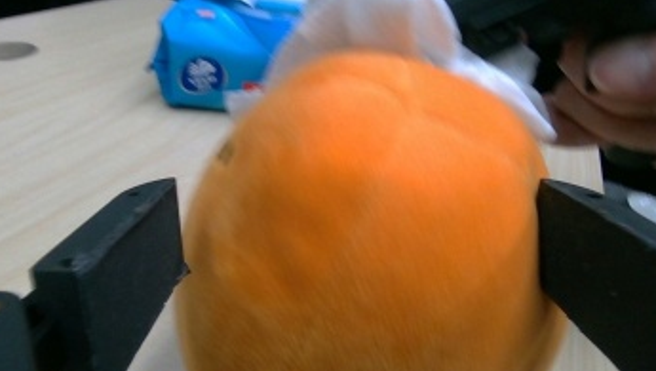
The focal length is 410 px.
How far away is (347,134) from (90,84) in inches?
13.14

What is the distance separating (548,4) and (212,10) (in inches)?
10.09

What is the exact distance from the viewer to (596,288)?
0.078 metres

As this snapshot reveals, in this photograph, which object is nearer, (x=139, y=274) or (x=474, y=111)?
(x=139, y=274)

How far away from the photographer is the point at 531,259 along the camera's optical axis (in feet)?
0.291

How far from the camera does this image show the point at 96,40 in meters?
0.416

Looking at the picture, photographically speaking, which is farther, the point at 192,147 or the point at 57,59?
the point at 57,59

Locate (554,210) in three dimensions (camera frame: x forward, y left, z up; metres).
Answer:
(0.088, -0.048, -0.005)

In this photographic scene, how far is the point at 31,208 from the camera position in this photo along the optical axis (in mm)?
223

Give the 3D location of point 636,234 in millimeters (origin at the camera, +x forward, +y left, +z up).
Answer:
(70, -51, -8)

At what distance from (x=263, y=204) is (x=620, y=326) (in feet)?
0.232

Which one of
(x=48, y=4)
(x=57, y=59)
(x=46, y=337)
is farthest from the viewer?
(x=48, y=4)

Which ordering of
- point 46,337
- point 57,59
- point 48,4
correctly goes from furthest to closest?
point 48,4 → point 57,59 → point 46,337

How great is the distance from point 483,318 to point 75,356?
70 mm

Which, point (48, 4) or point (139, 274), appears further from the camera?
point (48, 4)

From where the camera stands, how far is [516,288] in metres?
0.084

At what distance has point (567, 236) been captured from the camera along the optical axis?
85 millimetres

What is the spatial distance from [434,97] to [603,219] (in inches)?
1.70

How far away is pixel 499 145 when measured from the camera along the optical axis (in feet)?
0.289

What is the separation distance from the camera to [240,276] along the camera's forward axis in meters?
0.081

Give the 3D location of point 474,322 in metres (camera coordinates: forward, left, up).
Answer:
(0.079, -0.027, -0.026)

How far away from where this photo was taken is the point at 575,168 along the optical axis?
0.336 m

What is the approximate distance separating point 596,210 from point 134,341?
0.088 meters
